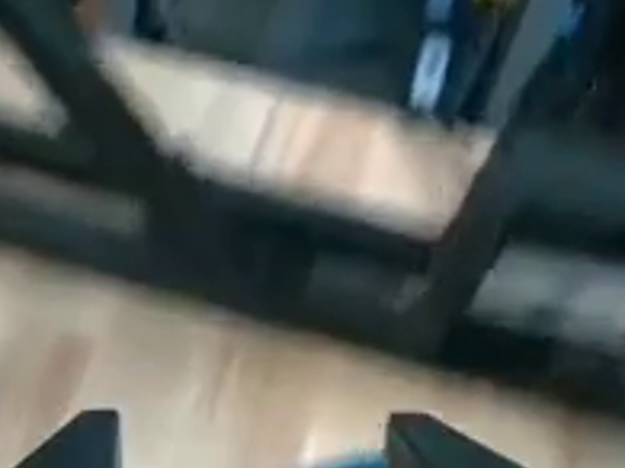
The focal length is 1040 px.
Operator: what depth is the spot at (75,30) at
Robot: Close to 373 mm.
Operator: what depth is the spot at (584,161) at
Robot: Close to 197 mm.
Operator: what depth is the spot at (286,443) at
Robot: Close to 383 mm.
Operator: what depth is the spot at (472,36) at
Robot: Close to 2012 mm.
Operator: what depth is the spot at (299,338) at
Robot: Close to 427 mm.
Operator: what depth is the spot at (158,62) at
Robot: Close to 566 mm.
Operator: Distance from camera to the spot at (280,181): does it exceed 1000 mm?
Robot: nope
Operator: Distance, the spot at (472,36) to the spot at (286,443)?
Robot: I get 1715 mm.
